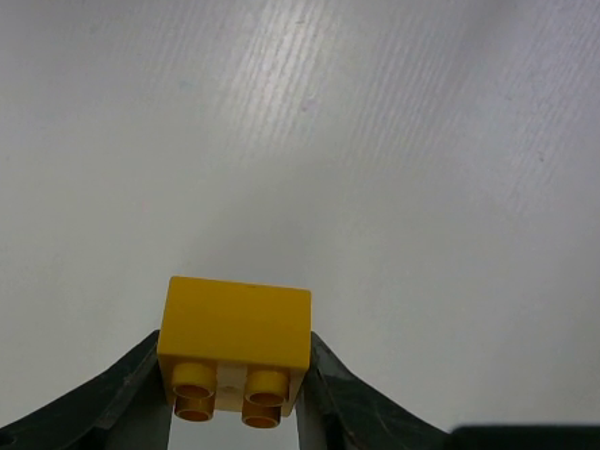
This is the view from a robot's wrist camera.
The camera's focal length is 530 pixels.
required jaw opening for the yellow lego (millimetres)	31
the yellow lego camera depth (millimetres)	108
